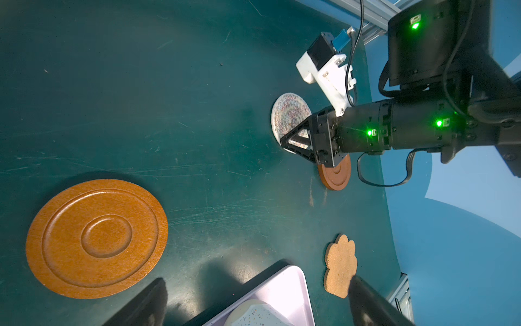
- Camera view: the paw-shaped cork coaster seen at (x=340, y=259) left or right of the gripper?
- The paw-shaped cork coaster seen at (x=340, y=259)? right.
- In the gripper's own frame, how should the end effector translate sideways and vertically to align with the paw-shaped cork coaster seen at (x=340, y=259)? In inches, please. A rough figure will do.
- Go 7 inches right and 9 inches down.
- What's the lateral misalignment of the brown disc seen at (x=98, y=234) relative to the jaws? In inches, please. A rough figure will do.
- My estimate is 6 inches left.
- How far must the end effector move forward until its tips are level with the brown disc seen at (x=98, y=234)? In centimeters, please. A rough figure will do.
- 8 centimeters.
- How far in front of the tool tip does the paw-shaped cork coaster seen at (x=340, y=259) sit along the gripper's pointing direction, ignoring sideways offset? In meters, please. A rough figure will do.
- 0.22 meters or so.
